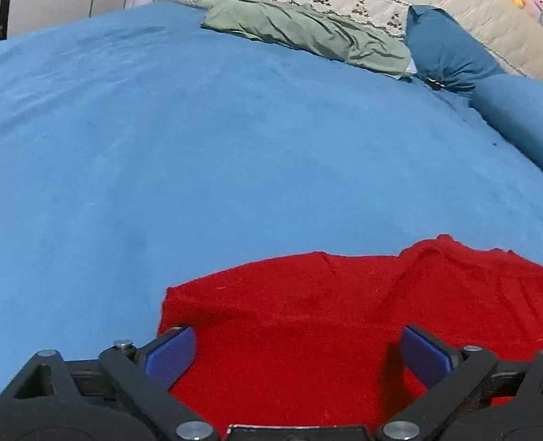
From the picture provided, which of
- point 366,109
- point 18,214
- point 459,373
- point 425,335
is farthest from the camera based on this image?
point 366,109

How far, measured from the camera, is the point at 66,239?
0.15 m

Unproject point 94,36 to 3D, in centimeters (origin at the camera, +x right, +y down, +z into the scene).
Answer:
(-33.3, -34.7, 52.1)

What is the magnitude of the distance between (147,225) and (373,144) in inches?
11.06

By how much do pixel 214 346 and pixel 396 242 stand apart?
146 millimetres

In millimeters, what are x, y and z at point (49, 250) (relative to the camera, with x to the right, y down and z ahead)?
(-109, 12, 144)

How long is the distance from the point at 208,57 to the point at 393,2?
40.07 inches

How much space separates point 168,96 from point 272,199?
0.642 ft

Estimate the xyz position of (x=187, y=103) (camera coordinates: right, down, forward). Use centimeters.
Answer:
(-8.7, -12.1, 33.6)

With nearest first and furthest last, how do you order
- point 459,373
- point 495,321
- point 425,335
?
point 459,373 < point 425,335 < point 495,321

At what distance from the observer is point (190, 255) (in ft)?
0.55

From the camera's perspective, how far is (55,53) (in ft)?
1.33

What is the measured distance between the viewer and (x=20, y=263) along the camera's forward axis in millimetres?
132

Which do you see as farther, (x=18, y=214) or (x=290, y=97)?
(x=290, y=97)

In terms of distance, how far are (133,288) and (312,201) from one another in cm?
13.8

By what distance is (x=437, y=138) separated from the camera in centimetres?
49.4

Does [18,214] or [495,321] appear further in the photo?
[495,321]

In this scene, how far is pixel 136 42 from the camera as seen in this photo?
0.55 metres

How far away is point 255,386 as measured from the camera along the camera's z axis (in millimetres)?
122

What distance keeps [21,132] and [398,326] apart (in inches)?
11.86

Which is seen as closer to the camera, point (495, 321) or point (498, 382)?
point (498, 382)

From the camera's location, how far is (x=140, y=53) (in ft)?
1.58

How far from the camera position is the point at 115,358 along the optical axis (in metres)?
0.09
